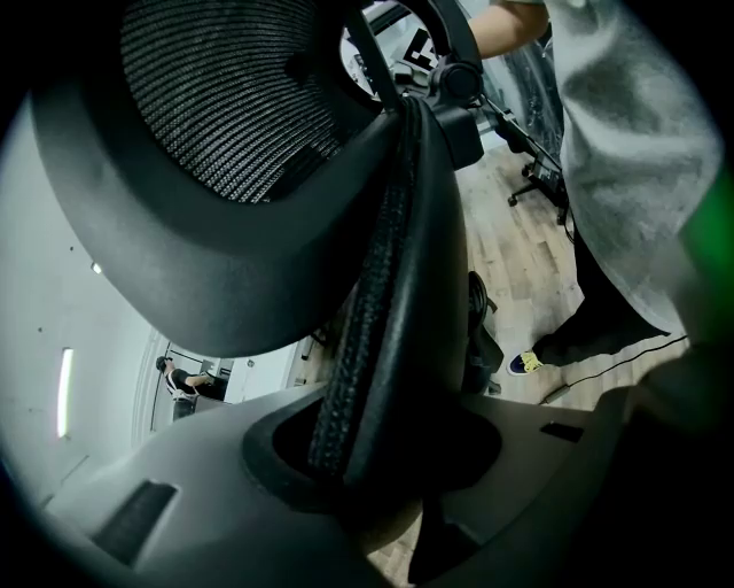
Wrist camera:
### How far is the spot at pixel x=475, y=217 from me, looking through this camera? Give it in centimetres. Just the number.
116.3

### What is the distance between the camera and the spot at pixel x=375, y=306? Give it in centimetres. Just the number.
6.7

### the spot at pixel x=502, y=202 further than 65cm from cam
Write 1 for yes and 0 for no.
1

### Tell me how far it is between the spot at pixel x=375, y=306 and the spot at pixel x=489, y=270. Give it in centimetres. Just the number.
117.7

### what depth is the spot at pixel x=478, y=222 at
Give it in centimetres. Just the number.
112.7

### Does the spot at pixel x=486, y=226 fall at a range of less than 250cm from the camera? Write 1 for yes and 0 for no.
1

